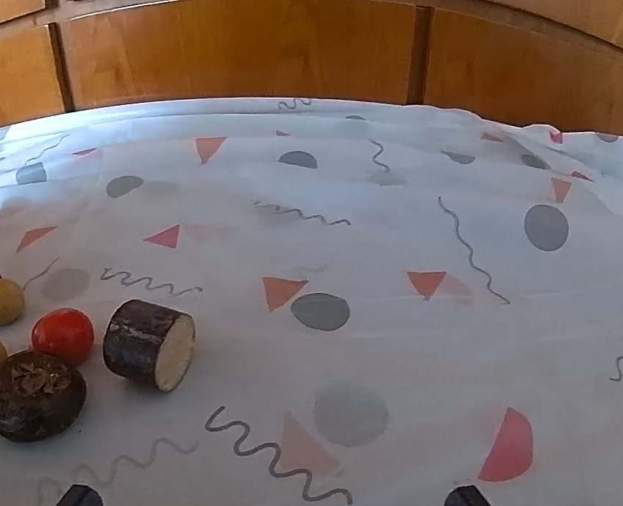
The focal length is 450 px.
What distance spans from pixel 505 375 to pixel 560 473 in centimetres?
5.6

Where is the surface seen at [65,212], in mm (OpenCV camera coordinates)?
(-186, -40, 309)

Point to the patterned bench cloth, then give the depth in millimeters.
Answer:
(355,304), 236 millimeters

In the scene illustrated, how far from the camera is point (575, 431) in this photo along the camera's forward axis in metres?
0.170

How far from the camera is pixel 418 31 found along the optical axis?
44.2 cm

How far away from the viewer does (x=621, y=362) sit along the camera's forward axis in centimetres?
20.8

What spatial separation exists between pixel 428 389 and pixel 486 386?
0.030m

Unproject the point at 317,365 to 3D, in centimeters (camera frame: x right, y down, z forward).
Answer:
(0.3, 5.1, 19.8)

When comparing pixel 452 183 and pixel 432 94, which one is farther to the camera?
pixel 432 94

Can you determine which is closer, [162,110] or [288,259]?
[288,259]

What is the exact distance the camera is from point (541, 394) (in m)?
0.188

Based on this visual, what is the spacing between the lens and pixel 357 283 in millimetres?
252

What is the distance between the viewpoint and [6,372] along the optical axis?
0.504 ft

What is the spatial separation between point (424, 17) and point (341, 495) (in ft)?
1.534

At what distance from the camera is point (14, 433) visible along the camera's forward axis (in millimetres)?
141

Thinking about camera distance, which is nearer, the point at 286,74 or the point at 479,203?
the point at 479,203

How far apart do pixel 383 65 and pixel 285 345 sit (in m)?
0.371

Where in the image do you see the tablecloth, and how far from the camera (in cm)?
(428, 348), 21.1 cm

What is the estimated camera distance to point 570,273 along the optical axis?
0.257 meters
